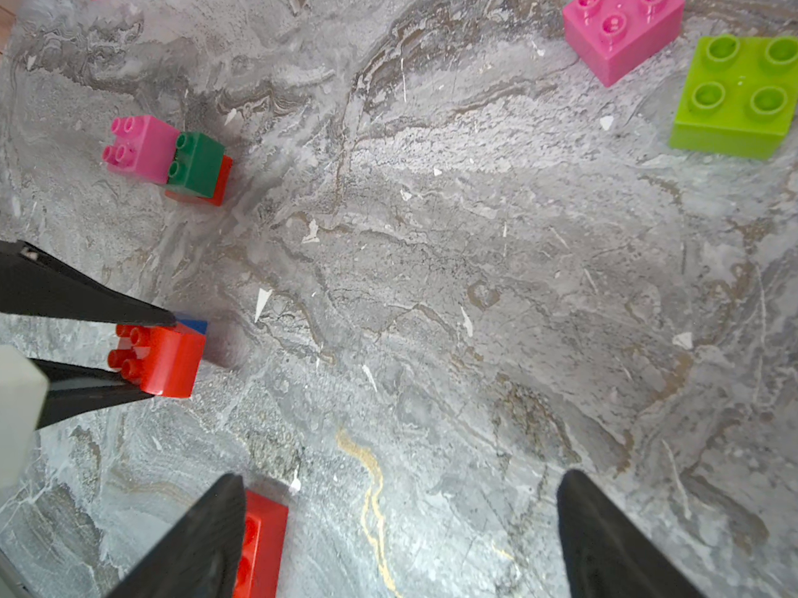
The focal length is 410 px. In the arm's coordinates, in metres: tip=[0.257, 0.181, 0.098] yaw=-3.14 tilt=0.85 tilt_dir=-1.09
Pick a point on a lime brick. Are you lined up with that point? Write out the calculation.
Lime brick: at (746, 76)
Going straight down, the gripper lands at: (505, 447)
Gap right in the picture: about 0.095 m
Gap up in the picture: about 0.119 m
Picture right, in the arm's axes = (cos(yaw), sin(yaw)) = (cos(-3.14), sin(-3.14)) = (-1.000, -0.002)
Picture up, in the arm's axes = (-sin(yaw), cos(yaw)) = (0.002, -1.000)
Move = gap right * picture right + gap up * picture up = 0.095 * (-1.000, -0.002) + 0.119 * (0.002, -1.000) = (-0.095, -0.119) m
Target = tip + move = (0.257, 0.181) + (-0.095, -0.119) = (0.162, 0.062) m
Distance to move = sqrt((-0.095)^2 + (-0.119)^2) = 0.152 m
Lined up (within 0.02 m)? 0.152 >= 0.02, so no
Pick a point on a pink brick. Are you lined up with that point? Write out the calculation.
Pink brick: at (623, 20)
Going straight down, the gripper lands at: (505, 447)
Gap right in the picture: about 0.061 m
Gap up in the picture: about 0.151 m
Picture right, in the arm's axes = (cos(yaw), sin(yaw)) = (cos(-3.14), sin(-3.14)) = (-1.000, -0.002)
Picture up, in the arm's axes = (-sin(yaw), cos(yaw)) = (0.002, -1.000)
Move = gap right * picture right + gap up * picture up = 0.061 * (-1.000, -0.002) + 0.151 * (0.002, -1.000) = (-0.061, -0.151) m
Target = tip + move = (0.257, 0.181) + (-0.061, -0.151) = (0.196, 0.030) m
Distance to move = sqrt((-0.061)^2 + (-0.151)^2) = 0.163 m
Lined up (within 0.02 m)? 0.163 >= 0.02, so no
